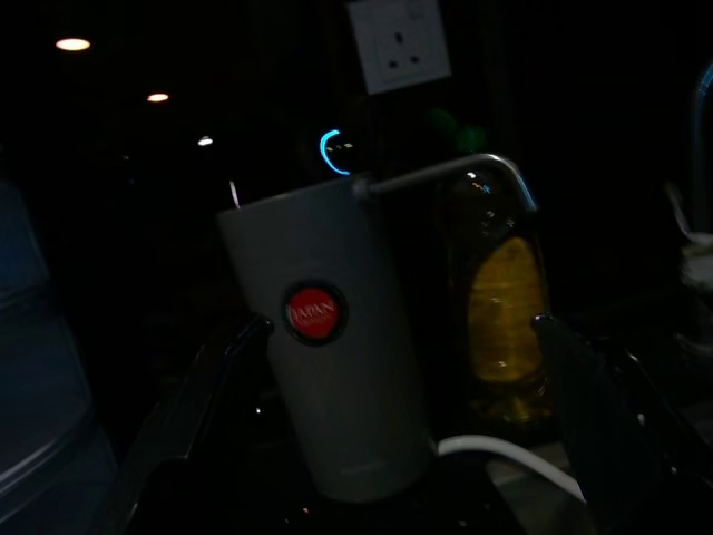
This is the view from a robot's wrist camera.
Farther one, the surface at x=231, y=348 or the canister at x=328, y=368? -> canister at x=328, y=368
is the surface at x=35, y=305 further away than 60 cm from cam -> No
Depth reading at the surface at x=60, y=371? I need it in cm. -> 35.3
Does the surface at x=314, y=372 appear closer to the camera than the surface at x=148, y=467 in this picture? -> No
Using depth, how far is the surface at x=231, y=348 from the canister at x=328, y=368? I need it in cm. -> 23.8
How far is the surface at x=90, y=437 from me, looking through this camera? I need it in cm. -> 34.5
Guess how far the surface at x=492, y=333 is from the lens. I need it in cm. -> 40.7
